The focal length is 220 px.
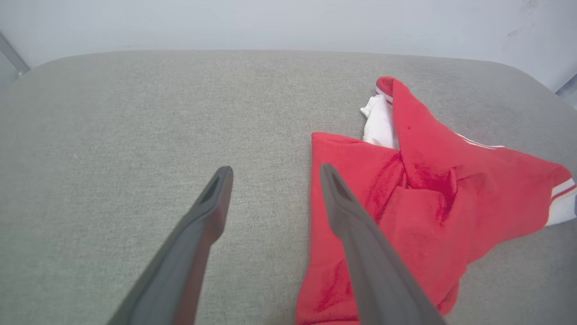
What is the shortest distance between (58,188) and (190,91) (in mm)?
187

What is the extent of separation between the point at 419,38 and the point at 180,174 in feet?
2.388

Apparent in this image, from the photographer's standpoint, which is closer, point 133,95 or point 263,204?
point 263,204

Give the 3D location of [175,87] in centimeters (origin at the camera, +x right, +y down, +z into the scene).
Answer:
(-16.2, -9.9, 32.0)

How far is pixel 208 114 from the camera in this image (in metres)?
0.288

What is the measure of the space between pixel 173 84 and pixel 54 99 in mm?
163

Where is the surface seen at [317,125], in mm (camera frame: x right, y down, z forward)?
(40, -40, 292)

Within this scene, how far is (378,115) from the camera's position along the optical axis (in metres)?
0.282

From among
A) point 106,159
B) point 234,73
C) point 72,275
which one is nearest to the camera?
point 72,275

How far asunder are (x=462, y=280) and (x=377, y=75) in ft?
1.062

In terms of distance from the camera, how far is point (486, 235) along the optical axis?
19.5cm

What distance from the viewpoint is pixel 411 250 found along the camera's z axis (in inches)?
6.67

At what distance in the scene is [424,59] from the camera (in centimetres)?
47.2

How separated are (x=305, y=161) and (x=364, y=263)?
0.636 ft

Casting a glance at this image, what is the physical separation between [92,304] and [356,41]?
0.711m

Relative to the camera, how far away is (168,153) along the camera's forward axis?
24.6 cm

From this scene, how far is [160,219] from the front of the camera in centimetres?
20.5

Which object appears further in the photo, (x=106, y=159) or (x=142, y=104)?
(x=142, y=104)

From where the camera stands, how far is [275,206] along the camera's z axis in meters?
0.222

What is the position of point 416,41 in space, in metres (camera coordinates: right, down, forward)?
(0.379, -0.334, 0.634)

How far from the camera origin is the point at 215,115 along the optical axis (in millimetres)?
287

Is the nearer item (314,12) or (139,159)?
(139,159)

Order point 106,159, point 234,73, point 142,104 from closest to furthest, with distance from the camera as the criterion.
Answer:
point 106,159, point 142,104, point 234,73
